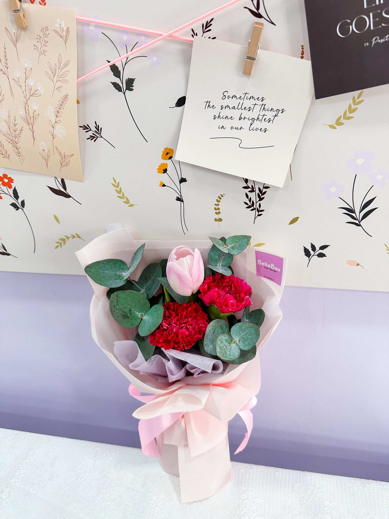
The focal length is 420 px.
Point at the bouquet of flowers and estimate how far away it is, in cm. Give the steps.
Pixel: (182, 343)
Opposite edges: (162, 243), (216, 490)
Apparent size = sqrt((216 - 162)**2 + (490 - 243)**2) = 253 px
Actual size ~ 28.7 cm
Distance = focal length * actual size / apparent size = 420 * 28.7 / 253 = 47.6 cm
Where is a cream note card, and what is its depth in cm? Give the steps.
Pixel: (243, 111)
Opposite edges: (243, 46), (245, 177)
Apparent size = sqrt((245 - 243)**2 + (177 - 46)**2) = 131 px
Actual size ~ 13.8 cm
Distance = focal length * actual size / apparent size = 420 * 13.8 / 131 = 44.2 cm
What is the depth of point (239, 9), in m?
0.420
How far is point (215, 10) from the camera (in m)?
0.419
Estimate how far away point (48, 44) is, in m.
0.450
